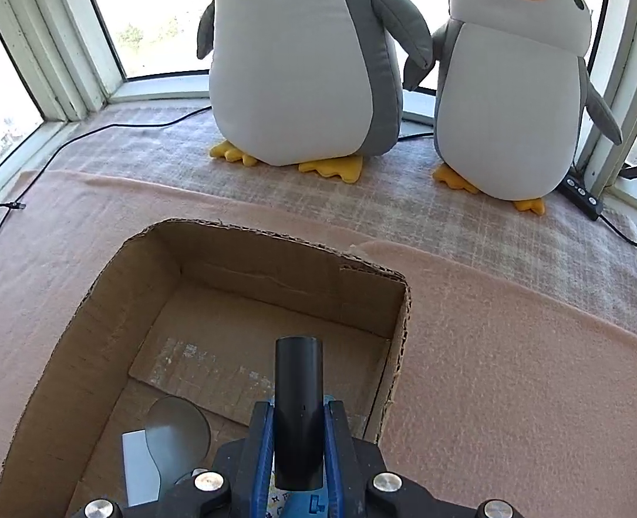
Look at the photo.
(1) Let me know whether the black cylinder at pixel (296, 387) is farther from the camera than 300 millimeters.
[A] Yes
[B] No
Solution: B
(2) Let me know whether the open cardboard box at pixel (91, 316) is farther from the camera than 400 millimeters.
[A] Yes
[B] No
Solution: B
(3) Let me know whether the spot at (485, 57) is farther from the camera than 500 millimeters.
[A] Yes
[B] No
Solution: B
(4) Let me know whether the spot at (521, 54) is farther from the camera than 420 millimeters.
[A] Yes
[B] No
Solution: B
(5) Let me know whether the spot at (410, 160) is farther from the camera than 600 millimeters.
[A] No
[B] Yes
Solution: A
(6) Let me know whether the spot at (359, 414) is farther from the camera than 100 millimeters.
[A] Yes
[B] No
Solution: A
